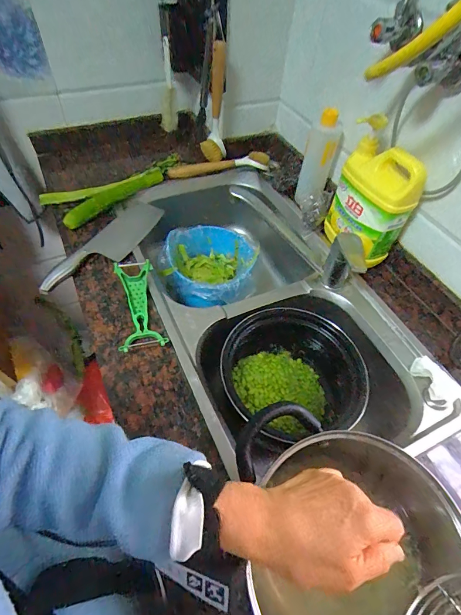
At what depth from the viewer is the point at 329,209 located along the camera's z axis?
2.337 feet

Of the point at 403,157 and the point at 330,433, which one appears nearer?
the point at 330,433

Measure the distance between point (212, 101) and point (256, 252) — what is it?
15.84 inches

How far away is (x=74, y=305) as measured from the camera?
1310 mm

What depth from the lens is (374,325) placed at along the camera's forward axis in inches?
24.56

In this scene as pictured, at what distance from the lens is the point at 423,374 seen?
1.790ft

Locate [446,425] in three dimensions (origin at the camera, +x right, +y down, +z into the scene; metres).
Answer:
(0.321, 0.175, 0.505)

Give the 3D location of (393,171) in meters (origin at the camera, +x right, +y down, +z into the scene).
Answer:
(0.266, -0.222, 0.552)

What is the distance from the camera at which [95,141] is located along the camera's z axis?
0.920m

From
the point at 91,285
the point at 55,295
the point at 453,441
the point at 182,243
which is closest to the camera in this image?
the point at 453,441

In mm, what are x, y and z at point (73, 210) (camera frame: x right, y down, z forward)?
(-345, -214, 746)

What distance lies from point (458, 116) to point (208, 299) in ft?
1.714

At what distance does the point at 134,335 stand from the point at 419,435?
18.09 inches

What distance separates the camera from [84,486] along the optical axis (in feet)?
0.784

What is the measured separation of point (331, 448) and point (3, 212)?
104.5cm

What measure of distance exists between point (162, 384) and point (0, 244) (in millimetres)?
847

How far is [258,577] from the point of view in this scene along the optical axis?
362 mm

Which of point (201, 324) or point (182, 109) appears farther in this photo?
point (182, 109)

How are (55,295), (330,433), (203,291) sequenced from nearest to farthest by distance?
(330,433) < (203,291) < (55,295)

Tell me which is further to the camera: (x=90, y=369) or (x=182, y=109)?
(x=90, y=369)

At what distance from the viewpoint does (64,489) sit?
0.777ft

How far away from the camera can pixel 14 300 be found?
1174mm

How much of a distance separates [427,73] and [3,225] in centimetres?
107.5
